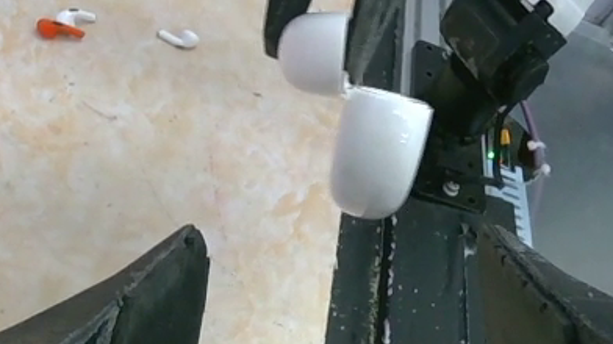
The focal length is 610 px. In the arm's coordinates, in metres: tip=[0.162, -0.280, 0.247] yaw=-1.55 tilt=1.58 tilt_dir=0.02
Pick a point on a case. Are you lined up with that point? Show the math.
Case: at (376, 147)
Spot straight below the gripper: (343, 242)
Error right in the image ≈ -0.002 m
Error up in the image ≈ 0.008 m
Image right, in the arm's axes = (cos(yaw), sin(yaw)) = (cos(-1.55), sin(-1.55)) = (0.021, -1.000)
Image up, in the arm's axes = (-sin(yaw), cos(yaw)) = (1.000, 0.021)
Move = error right × image right + error up × image up = -0.002 × (0.021, -1.000) + 0.008 × (1.000, 0.021) = (0.008, 0.002) m
Goal = tip + move = (0.162, -0.280) + (0.008, 0.002) = (0.170, -0.278) m
Distance to move = √(0.008² + 0.002²) = 0.008 m
Lined up (within 0.02 m)? 0.008 < 0.02, so yes
